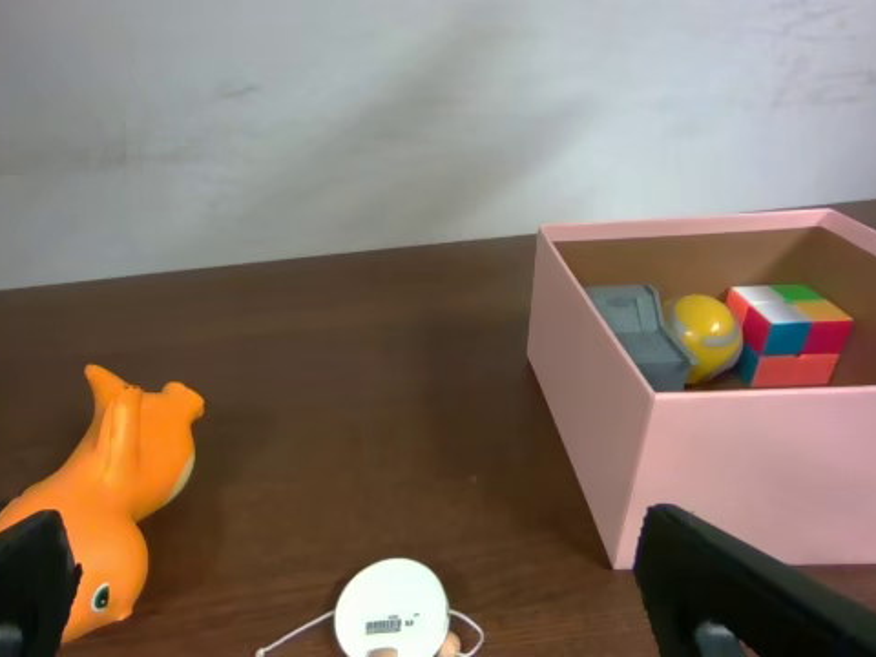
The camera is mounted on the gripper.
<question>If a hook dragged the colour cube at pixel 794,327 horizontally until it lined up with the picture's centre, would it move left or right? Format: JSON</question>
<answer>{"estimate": "left"}</answer>
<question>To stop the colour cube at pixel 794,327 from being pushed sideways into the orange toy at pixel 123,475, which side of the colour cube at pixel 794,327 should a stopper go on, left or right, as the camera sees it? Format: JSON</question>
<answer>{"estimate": "left"}</answer>
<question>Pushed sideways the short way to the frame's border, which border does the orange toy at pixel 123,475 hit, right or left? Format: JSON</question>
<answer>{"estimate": "left"}</answer>
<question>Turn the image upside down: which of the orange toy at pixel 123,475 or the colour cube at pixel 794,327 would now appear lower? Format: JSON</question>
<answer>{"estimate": "the colour cube"}</answer>
